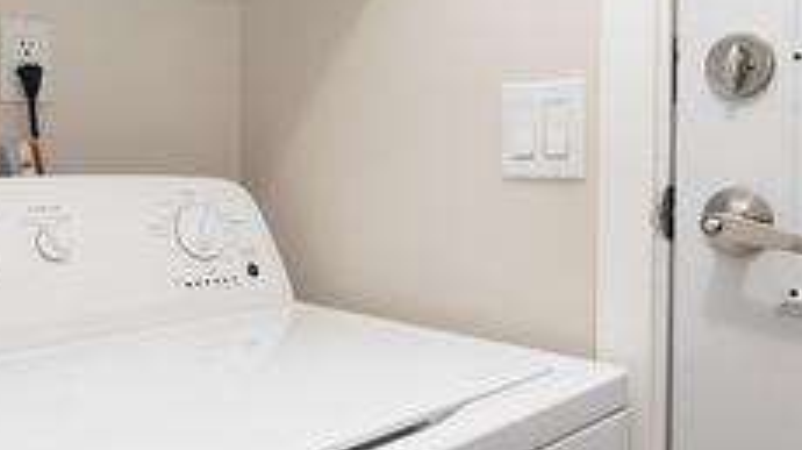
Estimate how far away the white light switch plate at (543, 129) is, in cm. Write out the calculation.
Edge pixels: (543, 78), (543, 180)
Real size ≈ 12.8 cm
Apparent size = 180 − 78 = 102 px
Focal length ≈ 820 px
Distance from the camera = focal length × real size ÷ apparent size = 820 × 12.8 ÷ 102 = 102.9 cm
